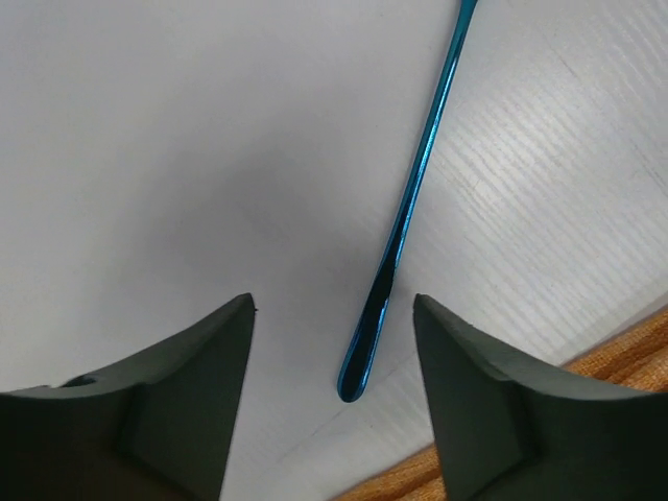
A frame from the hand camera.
How far does the spot at pixel (198, 91) lie from the point of view of this shot (millimetres)? Use a full sentence. In camera coordinates, the spot at pixel (198, 91) has a depth of 151 mm.
How far does the spot at pixel (458, 440) lie from the point of view of this shot (millimetres)? Use a full sentence. In camera coordinates, the spot at pixel (458, 440) has a depth of 96 mm.
How far does the spot at pixel (348, 164) lie from the point of view of this shot (millimetres)? Use a full sentence. In camera coordinates, the spot at pixel (348, 164) has a depth of 151 mm.
How far does the spot at pixel (580, 280) lie from the point of view of this shot (millimetres)? Use a full sentence. In camera coordinates, the spot at pixel (580, 280) has a depth of 152 mm.
How far does the spot at pixel (319, 219) lie from the point of view of this shot (millimetres)? Use a full sentence. In camera coordinates, the spot at pixel (319, 219) has a depth of 157 mm.
How far does the spot at pixel (18, 271) lie from the point of view of this shot (millimetres)? Use a full sentence. In camera coordinates, the spot at pixel (18, 271) has a depth of 176 mm.
